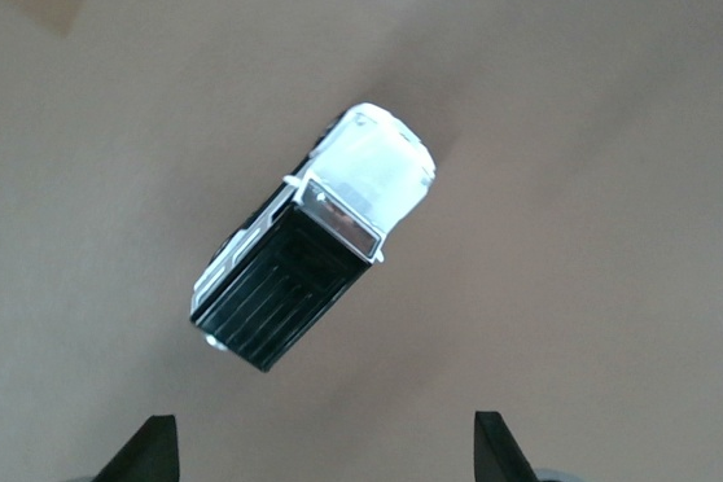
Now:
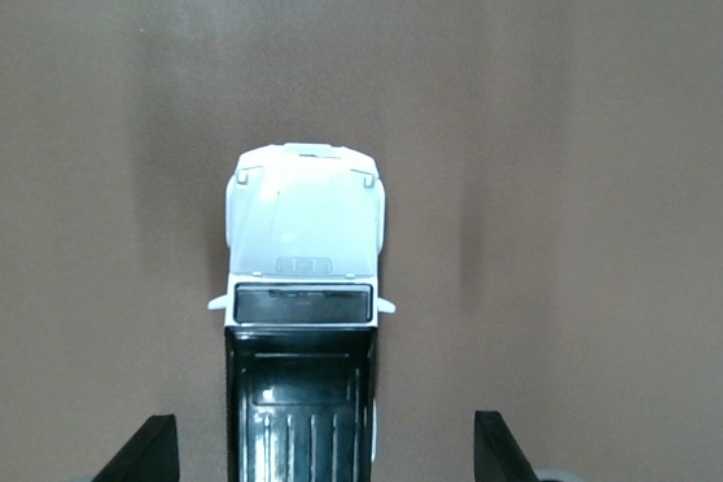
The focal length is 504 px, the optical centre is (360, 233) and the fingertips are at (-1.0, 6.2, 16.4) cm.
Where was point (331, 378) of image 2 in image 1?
[326, 272]
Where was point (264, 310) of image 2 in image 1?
[316, 205]
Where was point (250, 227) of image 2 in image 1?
[342, 154]
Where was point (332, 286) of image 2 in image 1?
[360, 222]
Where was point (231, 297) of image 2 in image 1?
[304, 184]
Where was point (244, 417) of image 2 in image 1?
[261, 256]
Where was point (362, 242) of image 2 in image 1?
[394, 210]
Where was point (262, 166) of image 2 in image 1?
[376, 123]
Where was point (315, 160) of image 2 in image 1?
[406, 143]
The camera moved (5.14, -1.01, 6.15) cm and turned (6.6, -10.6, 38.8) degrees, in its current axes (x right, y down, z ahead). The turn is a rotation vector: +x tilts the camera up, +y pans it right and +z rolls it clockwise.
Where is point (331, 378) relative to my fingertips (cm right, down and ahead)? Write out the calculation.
Same point in image 1: (326, 272)
Lens distortion: small
Corrected for the turn = (326, 272) rotated by (-6.6, 10.6, -38.8) degrees = (465, 310)
Disparity in x = 465 - 331 = 134 px
Pixels from centre = 465 - 360 = 105 px
Depth = (focal length * move right - pixels from centre * move ahead) / disparity = (504 * 5.14 - 105 * 6.15) / 134 = (2590.56 - 645.75) / 134 = 1944.81 / 134 = 14.5 cm
Right of the camera = (x - centre x) * depth / focal length = (331 - 360) * 14.5 / 504 = -0.8 cm
Down from the camera = (y - centre y) * depth / focal length = (378 - 233) * 14.5 / 504 = 4.2 cm
Offset = (right, down, depth) - fingertips = (-0.8, 4.2, 14.5) - (-1.0, 6.2, 16.4) = (0.2, -2.0, -1.9) cm
Is that point where the fingertips would close? no
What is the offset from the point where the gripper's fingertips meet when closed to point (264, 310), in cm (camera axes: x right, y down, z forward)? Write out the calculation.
Same point in image 1: (316, 205)
Lens distortion: small
Corrected for the turn = (316, 205) rotated by (-6.6, 10.6, -38.8) degrees = (414, 262)
Disparity in x = 414 - 264 = 150 px
Pixels from centre = 414 - 360 = 54 px
Depth = (focal length * move right - pixels from centre * move ahead) / disparity = (504 * 5.14 - 54 * 6.15) / 150 = (2590.56 - 332.1) / 150 = 2258.46 / 150 = 15.1 cm
Right of the camera = (x - centre x) * depth / focal length = (264 - 360) * 15.1 / 504 = -2.9 cm
Down from the camera = (y - centre y) * depth / focal length = (310 - 233) * 15.1 / 504 = 2.3 cm
Offset = (right, down, depth) - fingertips = (-2.9, 2.3, 15.1) - (-1.0, 6.2, 16.4) = (-1.9, -3.9, -1.3) cm
Is that point where the fingertips would close? no
